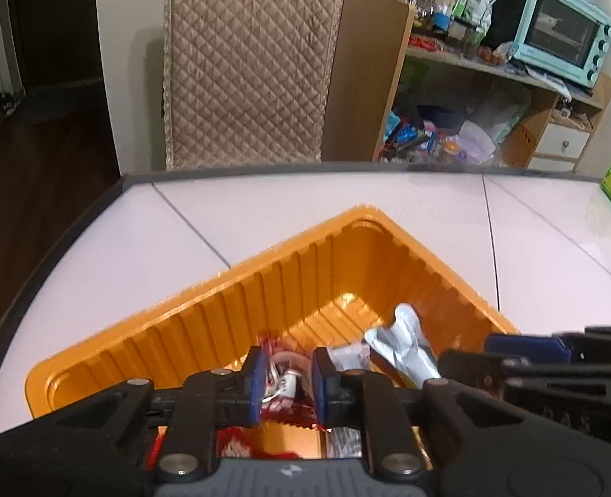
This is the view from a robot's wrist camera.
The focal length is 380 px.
Assess if the spot at pixel (552,290) is at a larger distance from the camera than the spot at pixel (471,46). True or false? false
need distance the spot at pixel (233,347) to the spot at pixel (172,154)
Use cm. About 84.1 cm apart.
Less than 30 cm from the camera: is that where the spot at pixel (233,347) is? True or false? true
